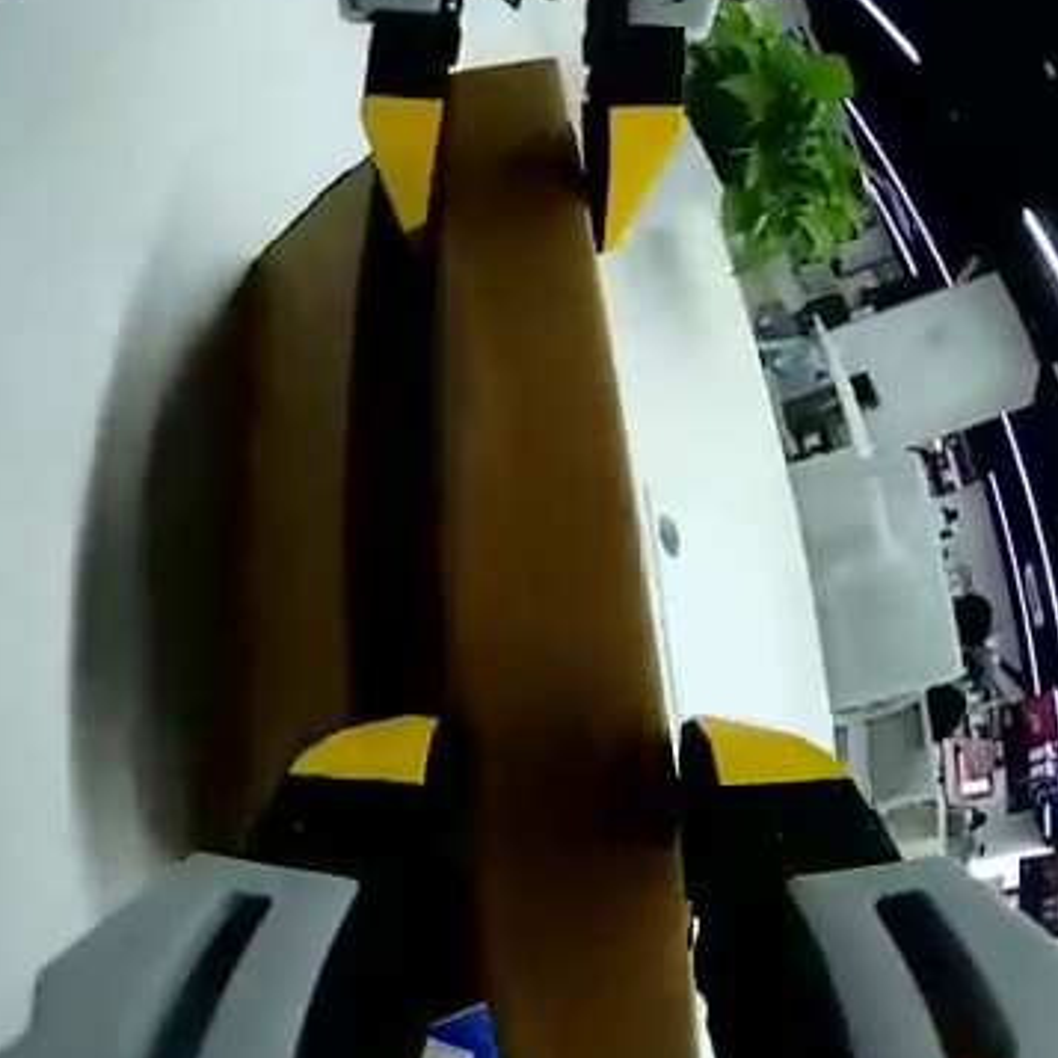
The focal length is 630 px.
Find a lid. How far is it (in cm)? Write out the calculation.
Location: (526, 463)
Endpoints: (446, 599), (646, 574)
Size in the image = √((646 - 446)² + (599 - 574)²) = 202 px
Real size ≈ 3.8 cm
Distance from the camera = focal length · real size / size in the image = 630 · 3.8 / 202 = 11.9 cm
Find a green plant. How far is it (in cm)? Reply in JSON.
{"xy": [780, 134], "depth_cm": 60.9}
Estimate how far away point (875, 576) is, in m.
1.009
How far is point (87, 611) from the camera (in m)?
0.162
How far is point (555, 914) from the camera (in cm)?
8.6
